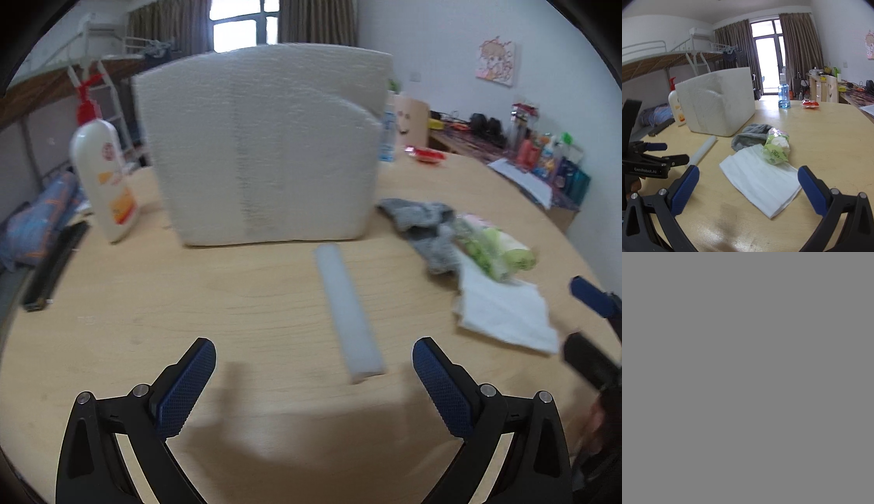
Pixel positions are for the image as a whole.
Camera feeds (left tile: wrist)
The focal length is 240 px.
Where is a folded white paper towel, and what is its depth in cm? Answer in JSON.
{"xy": [505, 317], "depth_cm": 13.7}
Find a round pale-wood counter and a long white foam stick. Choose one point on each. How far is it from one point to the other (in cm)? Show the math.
Round pale-wood counter: pixel (193, 302), depth ≈ 16.6 cm
Long white foam stick: pixel (347, 311), depth ≈ 16.4 cm
Gap in the image plane ≈ 11.5 cm
Depth gap = 16.6 − 16.4 = 0.2 cm
Straight-line distance = √(gap in the image plane² + depth gap²) = √(11.5² + 0.2²) = 11.5 cm
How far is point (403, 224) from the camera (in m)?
0.210
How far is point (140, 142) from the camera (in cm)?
189.5
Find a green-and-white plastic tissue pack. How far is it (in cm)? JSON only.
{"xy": [494, 252], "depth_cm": 17.2}
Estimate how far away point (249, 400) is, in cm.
11.9
